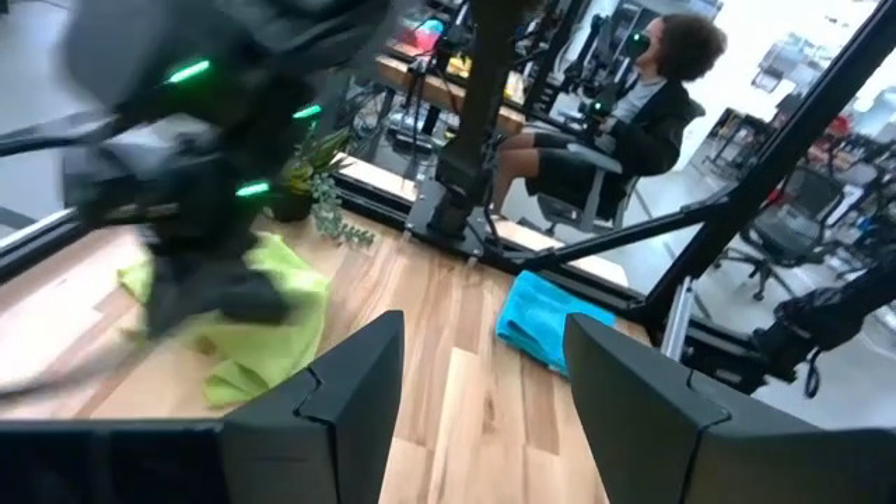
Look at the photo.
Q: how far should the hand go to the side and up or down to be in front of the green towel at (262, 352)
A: Left by 6.8 inches, down by 6.1 inches.
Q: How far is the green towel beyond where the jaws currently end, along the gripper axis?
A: 9.4 inches.
